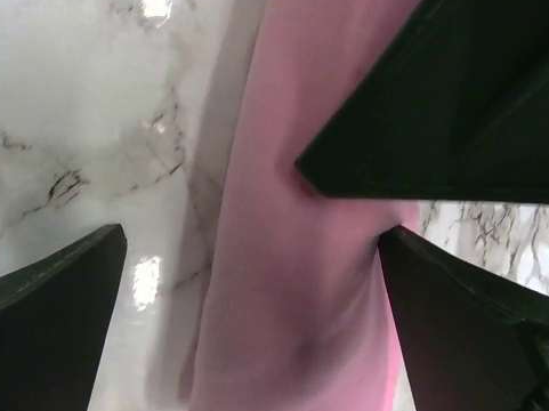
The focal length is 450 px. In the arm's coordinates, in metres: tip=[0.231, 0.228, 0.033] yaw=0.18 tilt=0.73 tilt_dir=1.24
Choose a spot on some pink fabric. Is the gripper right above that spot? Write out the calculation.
Pink fabric: pixel (296, 367)
Where the gripper would land: (249, 234)
Offset right in the image ≈ 0.003 m
Offset up in the image ≈ -0.033 m
Image right, in the arm's axes = (cos(yaw), sin(yaw)) = (cos(0.18), sin(0.18)) = (0.984, 0.179)
Image up, in the arm's axes = (-sin(yaw), cos(yaw)) = (-0.179, 0.984)
Move = offset right × image right + offset up × image up = 0.003 × (0.984, 0.179) + (-0.033) × (-0.179, 0.984) = (0.009, -0.032) m
New position = tip + move = (0.231, 0.228) + (0.009, -0.032) = (0.240, 0.196) m
Length of the move = √(0.009² + (-0.032)²) = 0.033 m
Lined up (within 0.02 m)? 0.033 ≥ 0.02, so no
